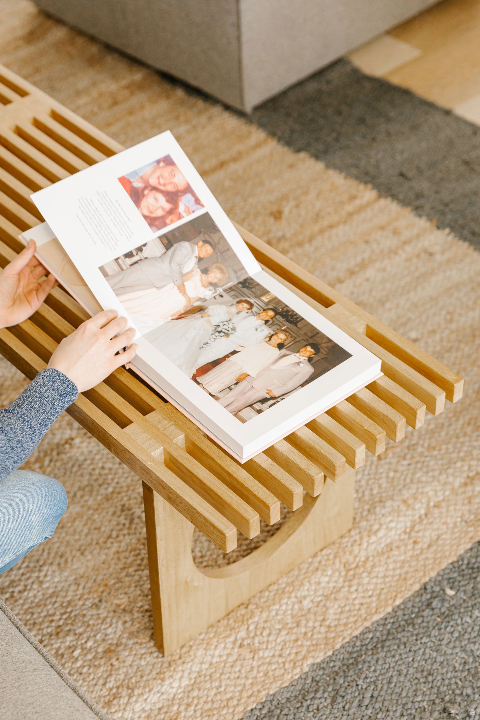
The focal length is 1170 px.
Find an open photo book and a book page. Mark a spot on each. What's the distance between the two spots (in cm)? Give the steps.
Open photo book: at (193, 299), depth ≈ 162.8 cm
Book page: at (146, 232), depth ≈ 164.1 cm
Gap across the image ≈ 11.6 cm
Depth gap = 164.1 − 162.8 = 1.3 cm
Distance = √(gap across the image² + depth gap²) = √(11.6² + 1.3²) = 11.7 cm
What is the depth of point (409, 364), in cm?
162.1
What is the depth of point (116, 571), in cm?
188.1
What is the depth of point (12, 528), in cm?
152.5
